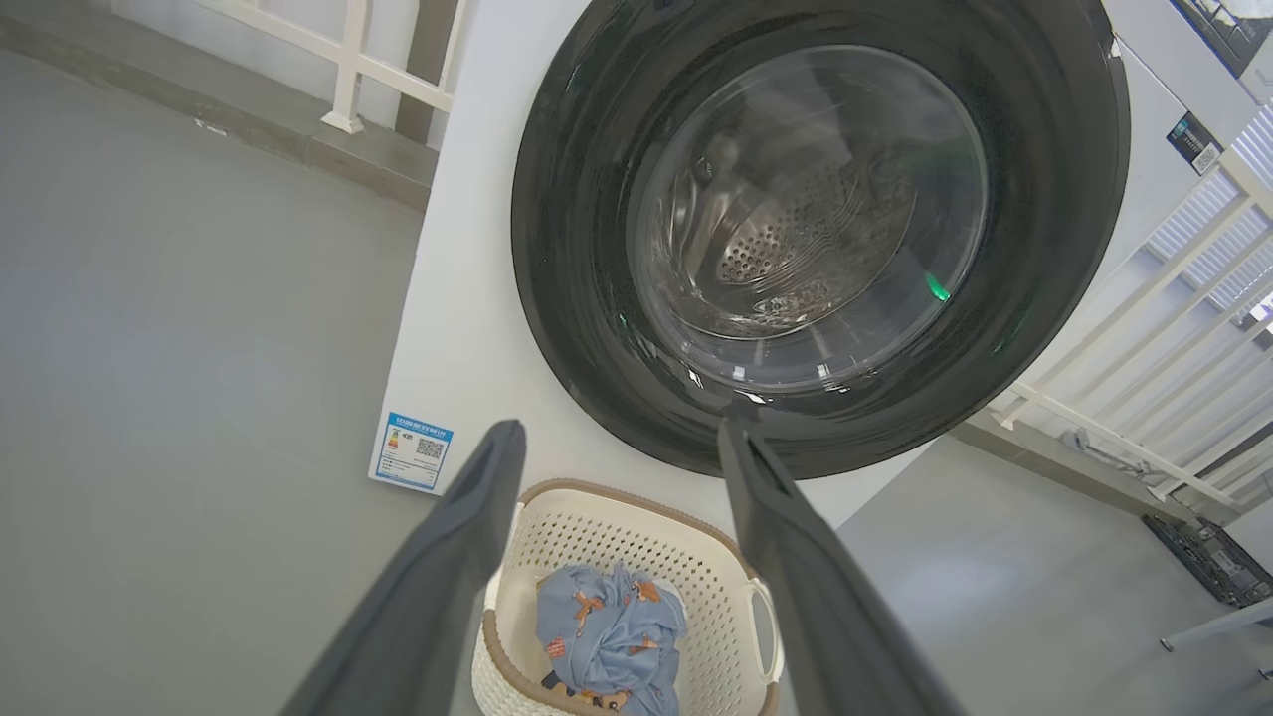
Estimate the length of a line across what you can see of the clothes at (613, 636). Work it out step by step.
Actual size: about 14.4 cm
Opposite edges: (537, 634), (679, 639)
Apparent size = sqrt((679 - 537)^2 + (639 - 634)^2) = 142 px
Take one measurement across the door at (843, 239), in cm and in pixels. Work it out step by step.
Actual size: about 47.2 cm
Opposite edges: (511, 239), (1109, 239)
Apparent size = 1109 - 511 = 598 px
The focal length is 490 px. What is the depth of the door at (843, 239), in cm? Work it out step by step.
Depth = focal length * actual size / apparent size = 490 * 47.2 / 598 = 38.7 cm
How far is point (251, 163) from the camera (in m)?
0.981
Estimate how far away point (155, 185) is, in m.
0.798
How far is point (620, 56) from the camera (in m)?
0.315
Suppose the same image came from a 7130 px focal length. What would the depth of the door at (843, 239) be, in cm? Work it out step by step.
Depth = focal length * actual size / apparent size = 7130 * 47.2 / 598 = 562.8 cm
